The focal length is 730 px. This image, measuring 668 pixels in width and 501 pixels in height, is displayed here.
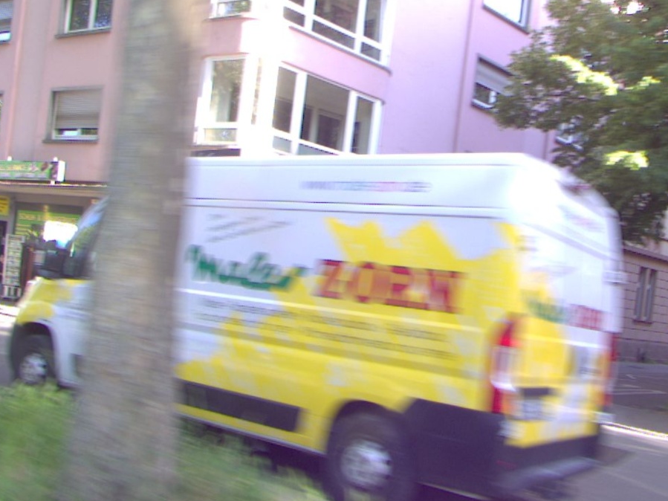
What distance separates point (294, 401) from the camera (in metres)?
5.25

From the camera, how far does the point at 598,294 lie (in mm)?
5454

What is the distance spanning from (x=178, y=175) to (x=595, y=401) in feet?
11.8

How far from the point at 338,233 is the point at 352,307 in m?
0.54

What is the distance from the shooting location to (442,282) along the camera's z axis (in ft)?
15.1

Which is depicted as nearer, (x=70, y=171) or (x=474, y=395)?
(x=474, y=395)

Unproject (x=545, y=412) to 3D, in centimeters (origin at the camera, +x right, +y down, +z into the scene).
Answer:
(145, 106, 482)

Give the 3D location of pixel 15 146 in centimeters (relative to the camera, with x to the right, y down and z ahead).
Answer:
(-910, -285, 2278)

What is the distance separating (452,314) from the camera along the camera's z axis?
14.9 feet

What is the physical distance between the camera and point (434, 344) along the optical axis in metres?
4.60

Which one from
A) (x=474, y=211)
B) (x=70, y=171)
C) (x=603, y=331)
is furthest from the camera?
(x=70, y=171)

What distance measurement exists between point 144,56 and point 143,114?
28cm

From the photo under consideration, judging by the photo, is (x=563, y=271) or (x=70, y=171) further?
(x=70, y=171)

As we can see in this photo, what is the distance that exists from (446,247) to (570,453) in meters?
1.85

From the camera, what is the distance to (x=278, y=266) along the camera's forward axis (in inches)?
219

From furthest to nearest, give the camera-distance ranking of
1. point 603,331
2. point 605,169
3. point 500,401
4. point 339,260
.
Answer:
point 605,169 → point 603,331 → point 339,260 → point 500,401

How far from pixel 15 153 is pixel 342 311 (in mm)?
20159

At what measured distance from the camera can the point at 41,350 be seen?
7.31m

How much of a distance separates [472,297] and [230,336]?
209cm

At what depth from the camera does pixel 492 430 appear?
4229mm

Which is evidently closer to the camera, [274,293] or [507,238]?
[507,238]

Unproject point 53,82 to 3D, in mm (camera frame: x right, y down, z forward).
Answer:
(-7664, -4409, 21778)

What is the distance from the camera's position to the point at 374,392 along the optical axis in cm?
481
